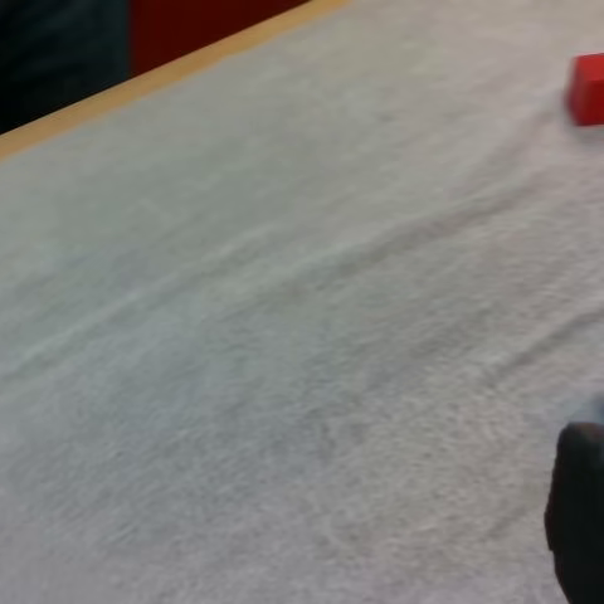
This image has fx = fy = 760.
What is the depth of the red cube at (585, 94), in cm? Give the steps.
True size ≈ 5.2 cm
Opposite edges: (585, 55), (585, 125)
Size in the image = 125 - 55 = 70 px
Distance from the camera = focal length * true size / size in the image = 760 * 5.2 / 70 = 56.5 cm
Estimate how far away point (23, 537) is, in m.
0.417
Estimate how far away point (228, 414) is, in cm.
45.2
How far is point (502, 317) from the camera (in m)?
0.470
